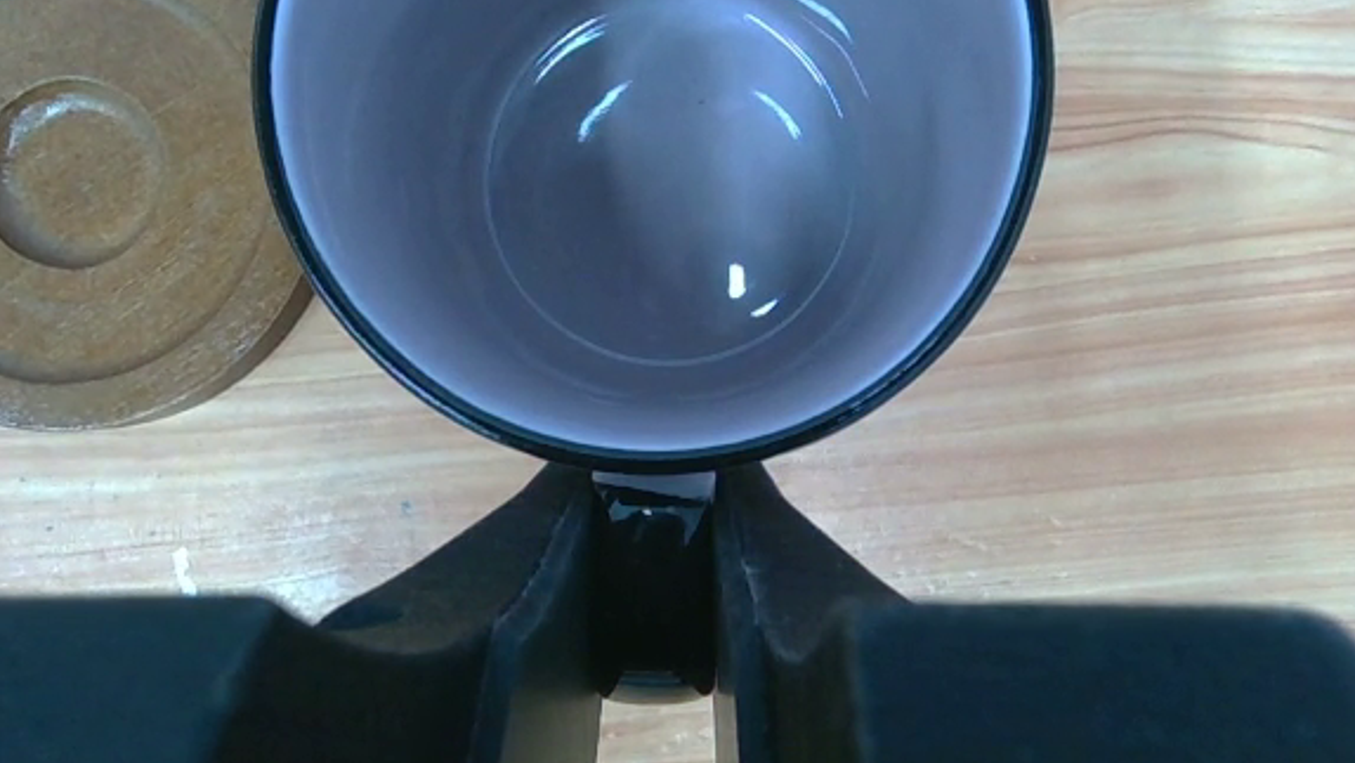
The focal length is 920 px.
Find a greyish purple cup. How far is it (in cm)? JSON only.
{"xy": [657, 69], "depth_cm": 14.4}
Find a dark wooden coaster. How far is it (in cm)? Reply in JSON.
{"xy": [128, 277], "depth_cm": 19.4}
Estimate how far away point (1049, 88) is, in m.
0.100
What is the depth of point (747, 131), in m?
0.145
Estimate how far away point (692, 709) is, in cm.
20.2
